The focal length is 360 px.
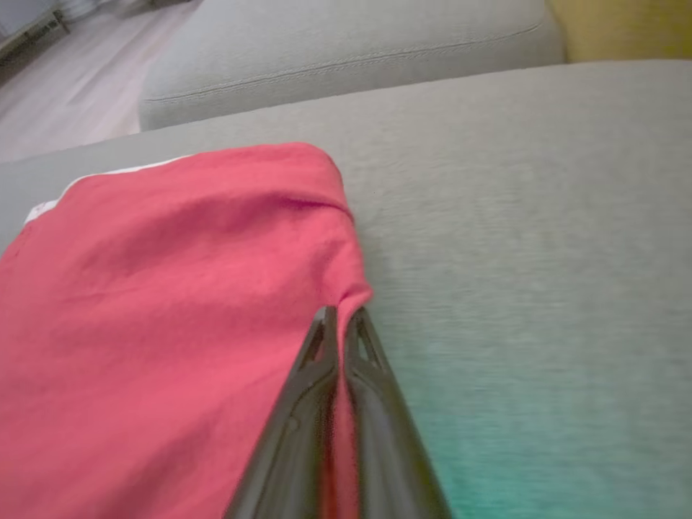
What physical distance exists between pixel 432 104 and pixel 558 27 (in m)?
0.30

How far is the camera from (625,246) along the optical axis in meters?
0.15

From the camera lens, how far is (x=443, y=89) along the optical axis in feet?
0.93

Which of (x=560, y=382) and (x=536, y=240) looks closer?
(x=560, y=382)

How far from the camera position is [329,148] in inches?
9.29

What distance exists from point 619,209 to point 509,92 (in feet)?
0.43

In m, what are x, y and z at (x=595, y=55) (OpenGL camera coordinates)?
(0.275, 0.224, -0.405)

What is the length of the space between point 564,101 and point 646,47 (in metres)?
0.23

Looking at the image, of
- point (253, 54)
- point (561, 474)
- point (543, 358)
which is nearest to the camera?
point (561, 474)

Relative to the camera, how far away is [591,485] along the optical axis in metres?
0.10

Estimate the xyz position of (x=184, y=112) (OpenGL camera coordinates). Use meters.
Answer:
(-0.212, 0.193, -0.475)

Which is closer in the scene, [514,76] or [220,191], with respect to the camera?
[220,191]

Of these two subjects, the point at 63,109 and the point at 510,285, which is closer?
the point at 510,285

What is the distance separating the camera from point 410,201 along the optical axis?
190 millimetres

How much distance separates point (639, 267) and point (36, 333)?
0.780 feet

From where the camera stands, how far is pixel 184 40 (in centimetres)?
52.7

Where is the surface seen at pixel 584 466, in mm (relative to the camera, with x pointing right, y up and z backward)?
(75, -64, -106)

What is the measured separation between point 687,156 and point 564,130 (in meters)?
0.06

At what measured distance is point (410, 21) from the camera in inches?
16.84

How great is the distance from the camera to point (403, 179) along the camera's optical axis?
0.20 m

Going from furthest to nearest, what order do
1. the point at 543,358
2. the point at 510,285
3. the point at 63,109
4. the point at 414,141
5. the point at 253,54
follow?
the point at 63,109, the point at 253,54, the point at 414,141, the point at 510,285, the point at 543,358

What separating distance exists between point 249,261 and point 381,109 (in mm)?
183

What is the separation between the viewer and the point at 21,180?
0.30 m
